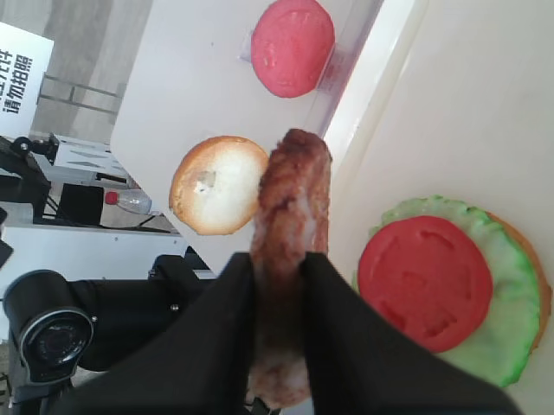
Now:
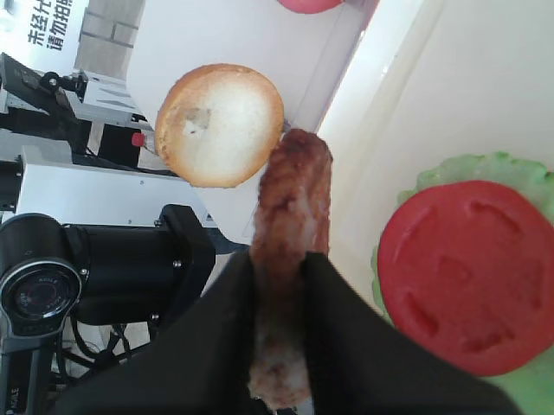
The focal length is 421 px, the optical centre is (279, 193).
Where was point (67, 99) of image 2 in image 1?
[37, 162]
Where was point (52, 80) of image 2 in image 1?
[23, 145]
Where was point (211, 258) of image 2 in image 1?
hidden
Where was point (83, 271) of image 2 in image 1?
[93, 318]
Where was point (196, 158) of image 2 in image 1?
[204, 211]
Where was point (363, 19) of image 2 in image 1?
[332, 100]
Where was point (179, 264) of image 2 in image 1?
[176, 307]
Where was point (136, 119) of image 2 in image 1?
[98, 178]
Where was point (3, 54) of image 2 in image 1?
out of view
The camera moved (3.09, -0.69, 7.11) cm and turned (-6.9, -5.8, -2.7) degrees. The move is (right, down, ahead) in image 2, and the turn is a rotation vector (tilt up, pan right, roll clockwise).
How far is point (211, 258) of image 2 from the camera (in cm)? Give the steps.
In image 1: hidden, so can't triangulate
Depth by eye ≈ 43.2 cm
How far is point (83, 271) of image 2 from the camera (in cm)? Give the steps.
In image 1: (93, 318)
Lens distortion: small
Corrected for the turn = (93, 318) rotated by (6.9, 5.8, 2.7) degrees = (142, 254)
Parallax in x = 142 − 83 = 59 px
Pixels from centre = 142 − 279 = -137 px
Depth = (focal length × move right − pixels from centre × move ahead) ÷ parallax = (421 × 3.09 − (-137) × 7.11) ÷ 59 = (1300.89 − (-974.07)) ÷ 59 = 2274.96 ÷ 59 = 38.6 cm
